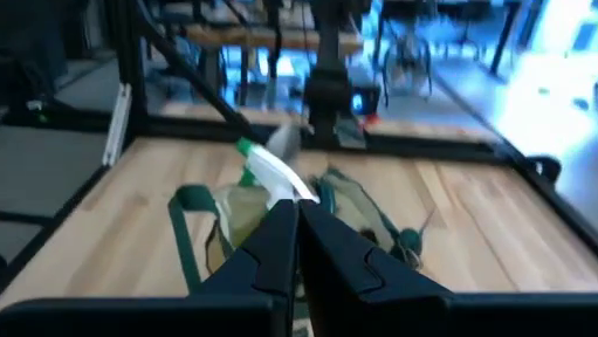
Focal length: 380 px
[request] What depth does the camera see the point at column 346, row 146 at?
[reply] Depth: 2.4 ft.
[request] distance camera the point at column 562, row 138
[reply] Somewhere near 9.9 ft.
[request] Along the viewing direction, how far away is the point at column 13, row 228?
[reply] It's about 1.6 ft away.
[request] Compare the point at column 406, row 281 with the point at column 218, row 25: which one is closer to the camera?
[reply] The point at column 406, row 281, by the look of it.
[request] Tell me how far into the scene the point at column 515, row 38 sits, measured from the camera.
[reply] That's 13.7 ft.
